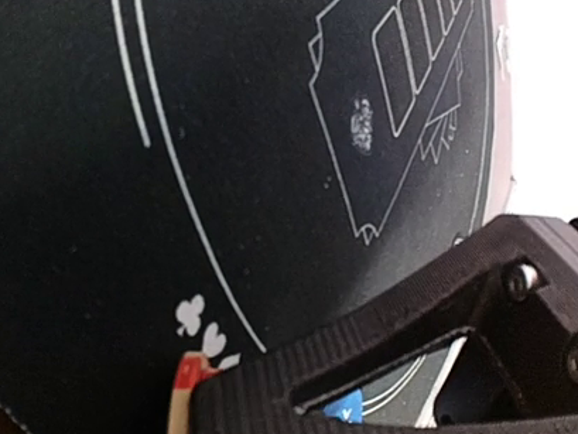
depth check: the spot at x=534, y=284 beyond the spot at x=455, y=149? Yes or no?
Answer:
no
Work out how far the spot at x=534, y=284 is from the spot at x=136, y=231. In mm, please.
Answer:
75 mm
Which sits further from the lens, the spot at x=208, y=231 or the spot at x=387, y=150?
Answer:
the spot at x=387, y=150
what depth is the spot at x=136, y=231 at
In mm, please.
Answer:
80 mm
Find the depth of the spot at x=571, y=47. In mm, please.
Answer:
562 mm
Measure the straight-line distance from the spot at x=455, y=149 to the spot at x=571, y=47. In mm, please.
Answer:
445 mm
